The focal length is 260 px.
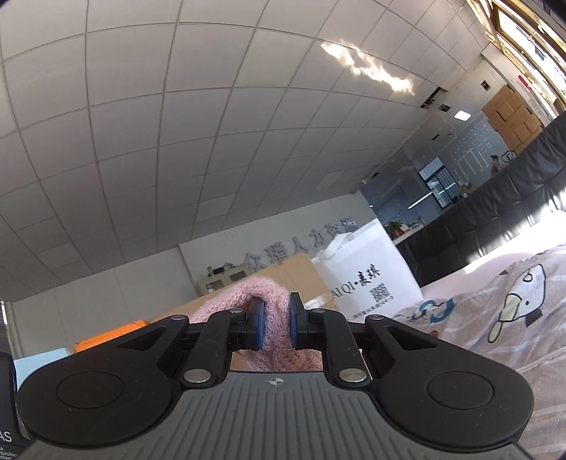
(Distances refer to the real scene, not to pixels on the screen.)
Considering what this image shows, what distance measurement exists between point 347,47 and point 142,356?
9.311 ft

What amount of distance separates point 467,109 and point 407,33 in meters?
3.201

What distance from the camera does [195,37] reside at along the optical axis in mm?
1397

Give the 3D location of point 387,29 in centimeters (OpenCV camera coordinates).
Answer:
(116.9, -212.3, 190.5)

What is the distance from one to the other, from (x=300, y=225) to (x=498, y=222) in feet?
14.148

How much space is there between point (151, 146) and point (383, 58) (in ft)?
8.782

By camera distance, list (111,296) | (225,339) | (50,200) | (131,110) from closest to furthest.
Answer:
1. (225,339)
2. (131,110)
3. (50,200)
4. (111,296)

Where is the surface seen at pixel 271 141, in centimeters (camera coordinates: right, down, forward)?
(-2.4, -112.7, 303.1)

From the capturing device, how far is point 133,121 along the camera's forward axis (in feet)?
5.896

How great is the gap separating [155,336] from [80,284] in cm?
459.2

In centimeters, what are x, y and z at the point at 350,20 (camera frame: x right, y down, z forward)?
(68.2, -192.8, 170.7)

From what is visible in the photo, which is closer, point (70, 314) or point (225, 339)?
point (225, 339)

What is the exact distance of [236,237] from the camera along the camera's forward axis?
186.83 inches

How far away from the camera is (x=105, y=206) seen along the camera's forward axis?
2483mm

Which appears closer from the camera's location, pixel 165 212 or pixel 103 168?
pixel 103 168

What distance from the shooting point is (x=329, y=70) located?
7.476 feet

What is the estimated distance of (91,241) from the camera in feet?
9.314

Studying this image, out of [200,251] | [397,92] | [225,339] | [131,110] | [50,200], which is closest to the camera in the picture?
[225,339]

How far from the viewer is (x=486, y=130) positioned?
3856 millimetres

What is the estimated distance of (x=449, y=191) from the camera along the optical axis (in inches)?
191.09

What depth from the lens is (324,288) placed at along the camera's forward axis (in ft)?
1.996

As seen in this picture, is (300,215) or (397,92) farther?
(300,215)

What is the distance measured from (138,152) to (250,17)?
1.525m
